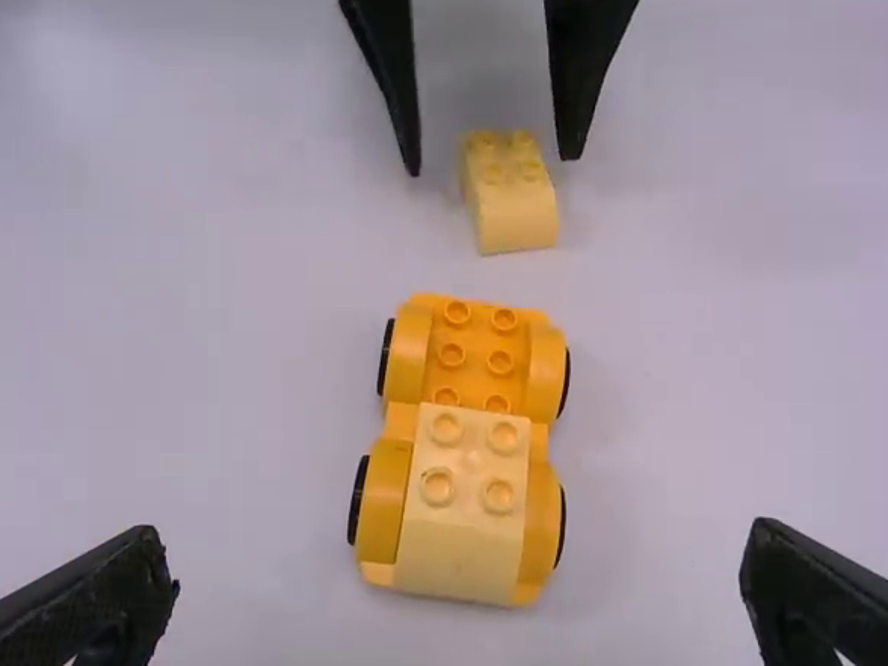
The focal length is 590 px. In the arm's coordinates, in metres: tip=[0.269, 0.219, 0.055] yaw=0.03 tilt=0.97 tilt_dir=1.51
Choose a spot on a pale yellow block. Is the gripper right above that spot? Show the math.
Pale yellow block: pixel (465, 512)
Going straight down, the gripper lands at: (418, 611)
Gap right in the picture ≈ 0.010 m
Gap up in the picture ≈ 0.021 m
Picture right, in the arm's axes = (cos(yaw), sin(yaw)) = (cos(0.03), sin(0.03)) = (1.000, 0.030)
Picture up, in the arm's axes = (-sin(yaw), cos(yaw)) = (-0.030, 1.000)
Move = gap right * picture right + gap up * picture up = 0.010 * (1.000, 0.030) + 0.021 * (-0.030, 1.000) = (0.009, 0.021) m
New position = tip + move = (0.269, 0.219) + (0.009, 0.021) = (0.278, 0.240) m
Length of the move = sqrt(0.009^2 + 0.021^2) = 0.023 m
Lined up (within 0.02 m)? 0.023 >= 0.02, so no
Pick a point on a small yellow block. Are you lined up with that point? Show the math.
Small yellow block: pixel (505, 180)
Going straight down, the gripper lands at: (418, 611)
Gap right in the picture ≈ 0.029 m
Gap up in the picture ≈ 0.152 m
Picture right, in the arm's axes = (cos(yaw), sin(yaw)) = (cos(0.03), sin(0.03)) = (1.000, 0.030)
Picture up, in the arm's axes = (-sin(yaw), cos(yaw)) = (-0.030, 1.000)
Move = gap right * picture right + gap up * picture up = 0.029 * (1.000, 0.030) + 0.152 * (-0.030, 1.000) = (0.024, 0.153) m
New position = tip + move = (0.269, 0.219) + (0.024, 0.153) = (0.293, 0.372) m
Length of the move = sqrt(0.024^2 + 0.153^2) = 0.155 m
Lined up (within 0.02 m)? 0.155 >= 0.02, so no
